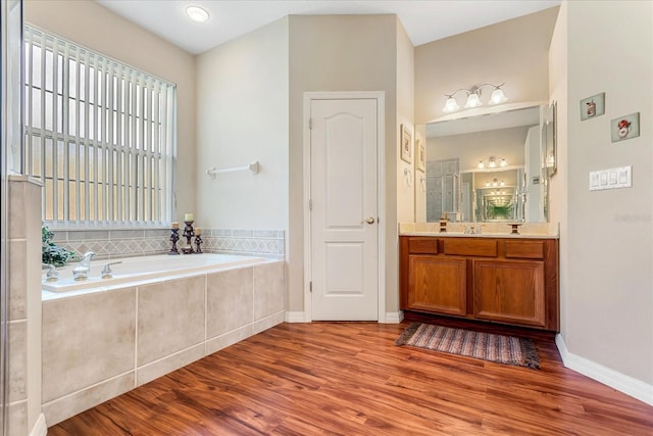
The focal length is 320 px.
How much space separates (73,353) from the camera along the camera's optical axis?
1.49 metres

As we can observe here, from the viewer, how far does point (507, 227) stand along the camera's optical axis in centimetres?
300

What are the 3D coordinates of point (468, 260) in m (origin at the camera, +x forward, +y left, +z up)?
(2.66, -1.18, -0.35)

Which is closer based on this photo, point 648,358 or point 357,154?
point 648,358

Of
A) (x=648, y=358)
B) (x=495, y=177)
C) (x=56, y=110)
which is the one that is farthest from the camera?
(x=495, y=177)

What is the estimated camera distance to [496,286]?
8.39 ft

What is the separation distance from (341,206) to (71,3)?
269cm

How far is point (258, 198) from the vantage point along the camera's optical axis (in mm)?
3072

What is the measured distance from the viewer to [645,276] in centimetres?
161

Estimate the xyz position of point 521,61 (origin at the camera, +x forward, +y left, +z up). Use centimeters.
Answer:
(296, -179, 143)

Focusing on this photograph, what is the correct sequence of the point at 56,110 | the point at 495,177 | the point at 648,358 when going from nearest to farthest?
the point at 648,358, the point at 56,110, the point at 495,177

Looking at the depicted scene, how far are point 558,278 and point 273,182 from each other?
239 cm

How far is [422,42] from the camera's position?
3.32m

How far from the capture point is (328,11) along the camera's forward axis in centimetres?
284

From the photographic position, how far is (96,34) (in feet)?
8.84

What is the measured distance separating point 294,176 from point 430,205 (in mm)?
1439

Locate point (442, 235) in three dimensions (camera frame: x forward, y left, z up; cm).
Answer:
(277, -99, -15)

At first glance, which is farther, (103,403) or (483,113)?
(483,113)

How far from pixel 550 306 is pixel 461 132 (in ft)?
5.69

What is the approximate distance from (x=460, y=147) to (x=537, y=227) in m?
1.00

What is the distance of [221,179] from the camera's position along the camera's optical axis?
10.9 feet

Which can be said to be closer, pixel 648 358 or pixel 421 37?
pixel 648 358

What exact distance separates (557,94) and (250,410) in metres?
2.90
